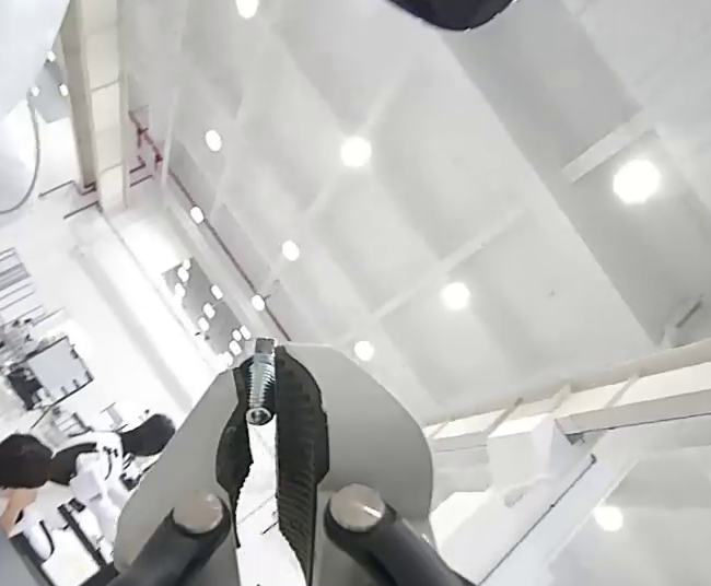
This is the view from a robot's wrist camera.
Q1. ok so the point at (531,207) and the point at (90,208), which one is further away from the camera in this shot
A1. point at (90,208)

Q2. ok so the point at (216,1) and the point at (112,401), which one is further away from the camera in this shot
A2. point at (112,401)

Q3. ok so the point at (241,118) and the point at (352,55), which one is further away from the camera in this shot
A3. point at (241,118)

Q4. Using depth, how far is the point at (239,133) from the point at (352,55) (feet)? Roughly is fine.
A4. 6

